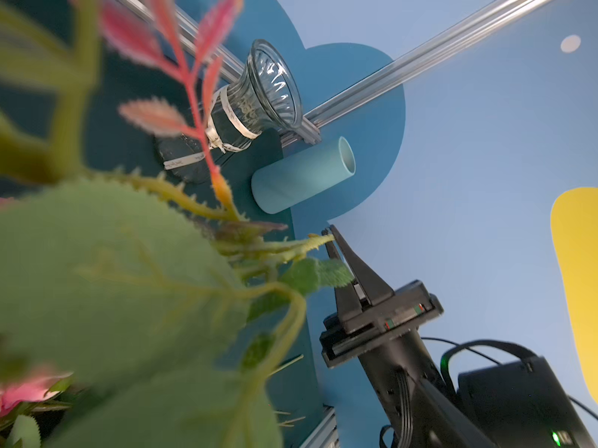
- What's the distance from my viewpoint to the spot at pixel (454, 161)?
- about 52.7 centimeters
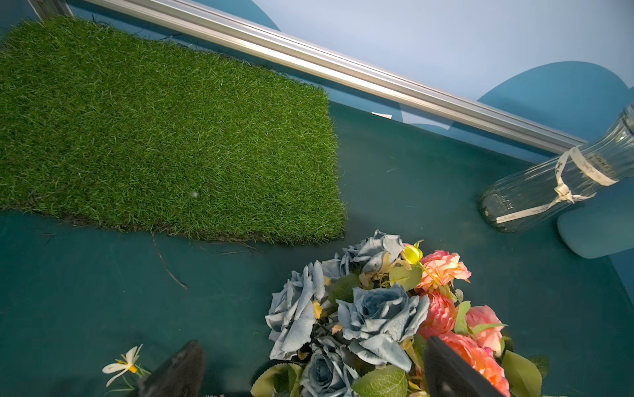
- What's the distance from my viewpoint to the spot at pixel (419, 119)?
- about 47.8 centimeters
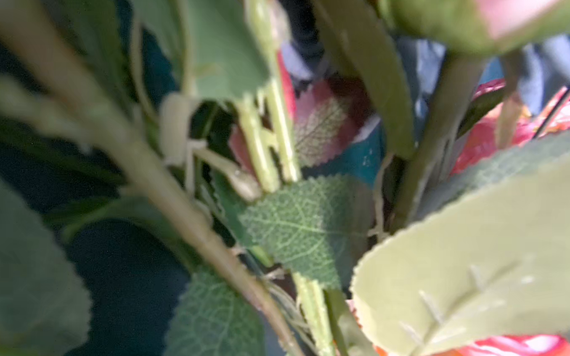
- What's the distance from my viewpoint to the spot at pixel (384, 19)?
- about 5.4 centimeters
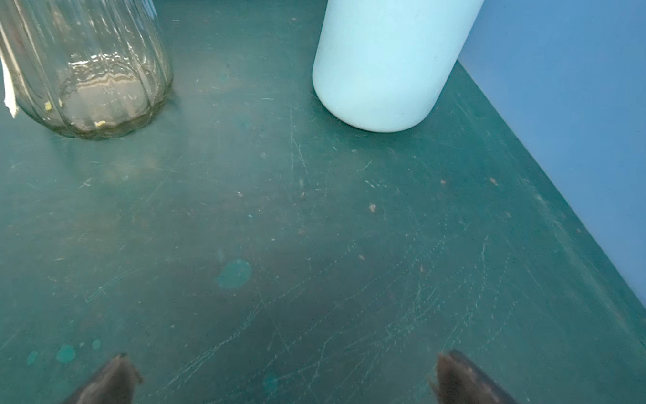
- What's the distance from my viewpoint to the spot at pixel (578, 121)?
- about 27.2 centimeters
